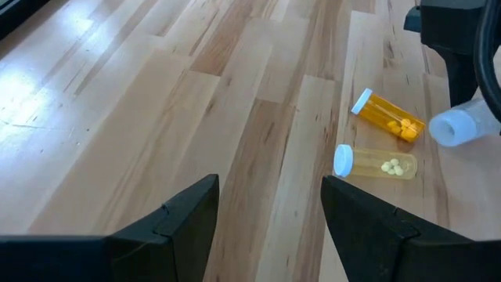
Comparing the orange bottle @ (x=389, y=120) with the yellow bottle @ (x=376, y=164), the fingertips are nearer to the yellow bottle.
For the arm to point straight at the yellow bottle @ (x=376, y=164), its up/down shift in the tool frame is 0.040 m down.
